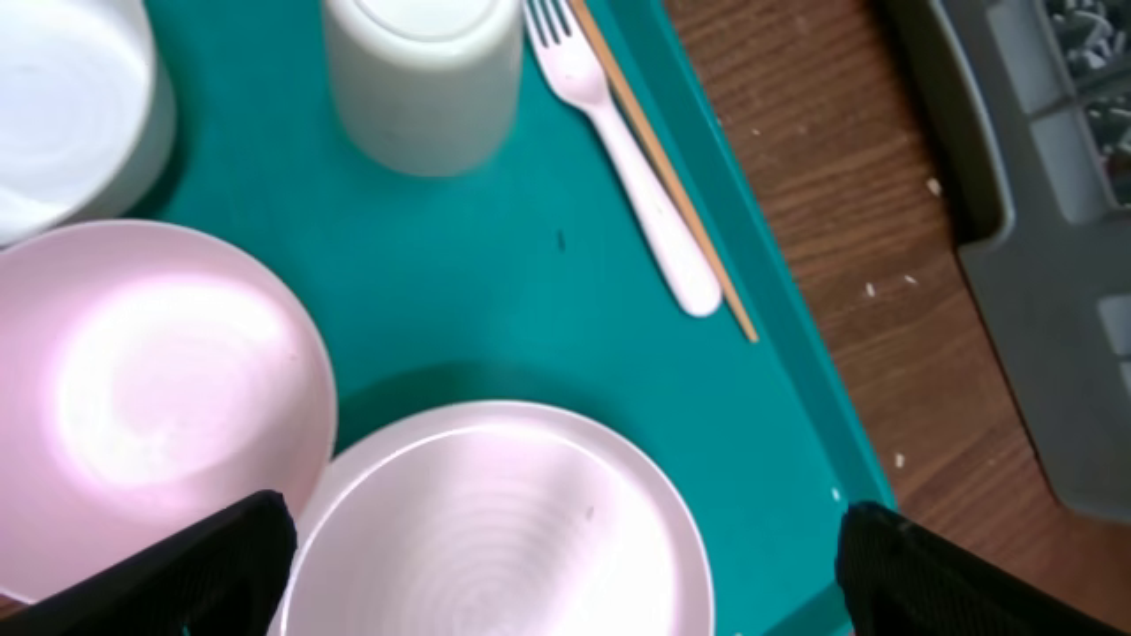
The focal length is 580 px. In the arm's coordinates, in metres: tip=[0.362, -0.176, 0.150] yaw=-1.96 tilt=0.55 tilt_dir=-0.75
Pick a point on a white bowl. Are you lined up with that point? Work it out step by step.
White bowl: pixel (89, 108)
Going straight down, the gripper lands at: (491, 419)
Error right in the image: about -0.153 m
Error up in the image: about 0.117 m
Image right, in the arm's axes = (cos(yaw), sin(yaw)) = (cos(-1.96), sin(-1.96)) = (-0.379, -0.925)
Image up, in the arm's axes = (-sin(yaw), cos(yaw)) = (0.925, -0.379)
Move = error right * image right + error up * image up = -0.153 * (-0.379, -0.925) + 0.117 * (0.925, -0.379) = (0.166, 0.097) m
Goal = tip + move = (0.362, -0.176) + (0.166, 0.097) = (0.528, -0.079) m
Distance to move = sqrt(0.166^2 + 0.097^2) = 0.192 m
Lined up (within 0.02 m)? 0.192 >= 0.02, so no
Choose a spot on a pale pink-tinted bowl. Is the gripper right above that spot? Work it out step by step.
Pale pink-tinted bowl: pixel (170, 405)
Going straight down, the gripper lands at: (491, 419)
Error right in the image: about -0.121 m
Error up in the image: about 0.005 m
Image right, in the arm's axes = (cos(yaw), sin(yaw)) = (cos(-1.96), sin(-1.96)) = (-0.379, -0.925)
Image up, in the arm's axes = (-sin(yaw), cos(yaw)) = (0.925, -0.379)
Move = error right * image right + error up * image up = -0.121 * (-0.379, -0.925) + 0.005 * (0.925, -0.379) = (0.050, 0.110) m
Goal = tip + move = (0.362, -0.176) + (0.050, 0.110) = (0.412, -0.066) m
Distance to move = sqrt(0.050^2 + 0.110^2) = 0.121 m
Lined up (within 0.02 m)? 0.121 >= 0.02, so no
